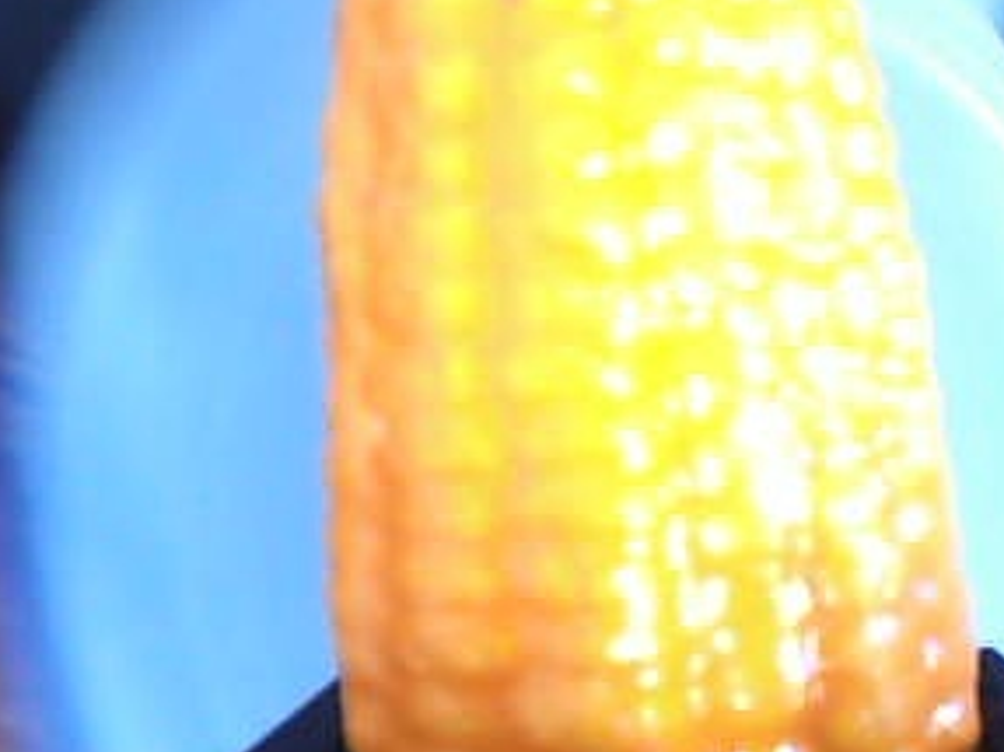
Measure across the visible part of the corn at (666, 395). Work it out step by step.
True size ≈ 3.7 cm
Endpoints: (334, 427), (933, 371)
Size in pixels = √((933 - 334)² + (427 - 371)²) = 602 px
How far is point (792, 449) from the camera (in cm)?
9.1
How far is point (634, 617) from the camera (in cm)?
8.7
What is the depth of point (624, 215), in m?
0.090
